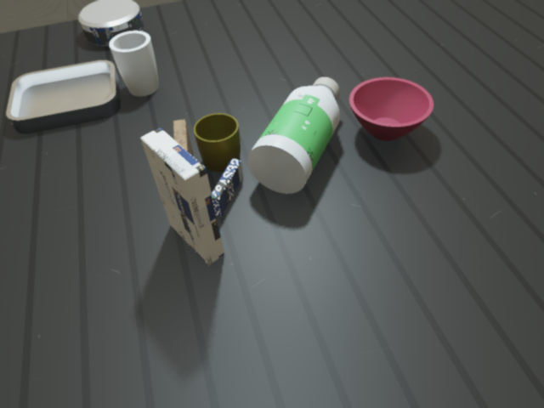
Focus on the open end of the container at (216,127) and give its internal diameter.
0.040 m

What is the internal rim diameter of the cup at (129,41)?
0.038 m

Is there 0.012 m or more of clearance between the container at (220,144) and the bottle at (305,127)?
Yes

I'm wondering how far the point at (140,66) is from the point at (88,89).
0.087 m

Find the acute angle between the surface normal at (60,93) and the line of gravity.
0°

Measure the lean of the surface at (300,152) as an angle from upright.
46°

